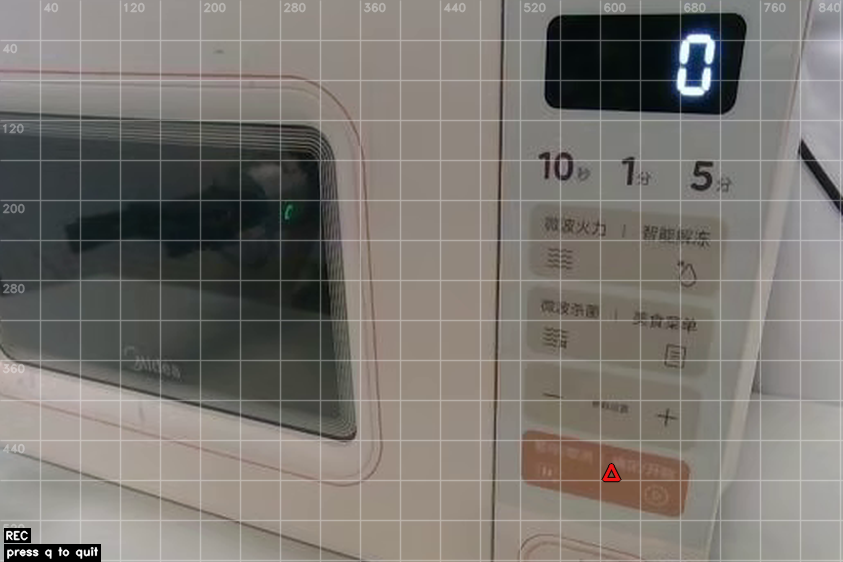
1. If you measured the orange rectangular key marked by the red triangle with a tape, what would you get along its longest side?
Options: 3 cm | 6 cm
6 cm
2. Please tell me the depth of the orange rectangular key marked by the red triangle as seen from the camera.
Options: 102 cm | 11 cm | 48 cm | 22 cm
22 cm
